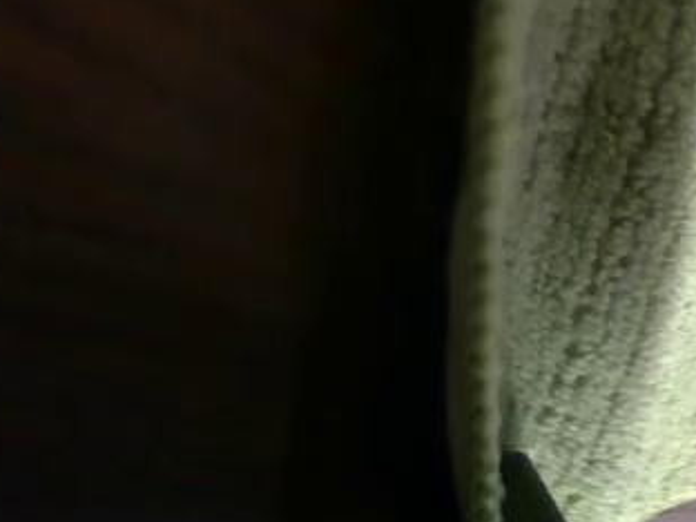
depth of pixel column 574, row 97
Measure in centimeters.
Looking through the camera, pixel column 574, row 97 is about 8.2cm away.
depth of pixel column 18, row 358
Measure in centimeters.
Looking through the camera, pixel column 18, row 358 is about 5.4cm away.
depth of pixel column 694, row 99
Measure in centimeters.
Looking through the camera, pixel column 694, row 99 is about 9.2cm away.
depth of pixel column 572, row 213
Measure in centimeters.
Looking through the camera, pixel column 572, row 213 is about 9.0cm away.
depth of pixel column 469, row 108
Measure in centimeters.
Looking through the camera, pixel column 469, row 108 is about 7.3cm away.
